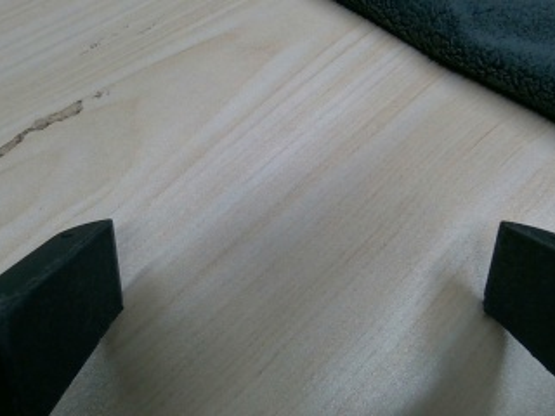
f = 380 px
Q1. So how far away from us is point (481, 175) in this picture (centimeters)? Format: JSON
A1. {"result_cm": 11.7}

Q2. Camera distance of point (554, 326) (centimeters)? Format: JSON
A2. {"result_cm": 7.0}

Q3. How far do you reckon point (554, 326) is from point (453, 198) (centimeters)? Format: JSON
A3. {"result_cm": 5.0}

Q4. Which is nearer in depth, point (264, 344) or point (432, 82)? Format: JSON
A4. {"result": "point (264, 344)"}

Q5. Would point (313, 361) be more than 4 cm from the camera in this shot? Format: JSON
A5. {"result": true}

